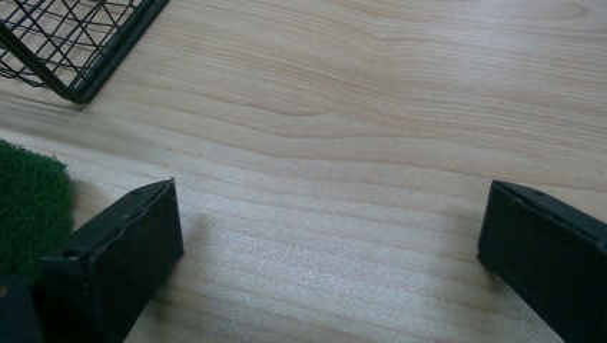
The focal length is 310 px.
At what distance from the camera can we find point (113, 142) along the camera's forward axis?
11.5 cm

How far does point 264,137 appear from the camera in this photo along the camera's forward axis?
0.378 ft

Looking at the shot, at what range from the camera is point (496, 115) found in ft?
0.392

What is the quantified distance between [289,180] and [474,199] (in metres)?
0.062

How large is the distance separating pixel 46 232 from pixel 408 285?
10.7 centimetres

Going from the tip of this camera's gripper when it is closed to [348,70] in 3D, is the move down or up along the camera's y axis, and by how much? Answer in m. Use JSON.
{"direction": "up", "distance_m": 0.049}

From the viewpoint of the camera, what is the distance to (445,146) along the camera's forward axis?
11.3cm

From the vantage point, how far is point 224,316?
0.288 ft

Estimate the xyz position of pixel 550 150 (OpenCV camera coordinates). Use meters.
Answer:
(0.090, -0.007, 0.112)

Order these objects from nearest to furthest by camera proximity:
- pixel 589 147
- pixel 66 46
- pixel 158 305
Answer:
pixel 158 305 < pixel 589 147 < pixel 66 46

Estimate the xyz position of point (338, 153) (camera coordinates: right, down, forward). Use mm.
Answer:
(13, -6, 112)

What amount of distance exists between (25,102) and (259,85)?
0.307 feet

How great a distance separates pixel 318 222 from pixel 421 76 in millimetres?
77

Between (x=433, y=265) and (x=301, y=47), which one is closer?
(x=433, y=265)

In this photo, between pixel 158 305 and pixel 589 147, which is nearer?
pixel 158 305

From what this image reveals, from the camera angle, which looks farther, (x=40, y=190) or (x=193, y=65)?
(x=193, y=65)

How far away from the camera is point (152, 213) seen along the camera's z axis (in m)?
0.070

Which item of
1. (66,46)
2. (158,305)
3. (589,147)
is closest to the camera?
(158,305)

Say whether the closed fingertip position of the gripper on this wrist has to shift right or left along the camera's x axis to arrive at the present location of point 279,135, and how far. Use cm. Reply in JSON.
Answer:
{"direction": "left", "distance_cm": 1.7}

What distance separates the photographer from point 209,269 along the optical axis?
0.308 ft

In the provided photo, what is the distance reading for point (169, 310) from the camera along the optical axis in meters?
0.089

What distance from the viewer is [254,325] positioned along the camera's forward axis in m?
0.087

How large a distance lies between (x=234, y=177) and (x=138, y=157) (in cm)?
3.6

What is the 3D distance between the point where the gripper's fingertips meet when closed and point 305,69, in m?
0.053

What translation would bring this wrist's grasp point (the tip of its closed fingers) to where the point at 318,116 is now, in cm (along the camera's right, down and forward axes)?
(-0.3, -2.8, 0.7)

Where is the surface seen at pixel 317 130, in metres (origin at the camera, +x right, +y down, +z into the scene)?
(0.005, -0.015, 0.117)

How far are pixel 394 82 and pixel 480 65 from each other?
39mm
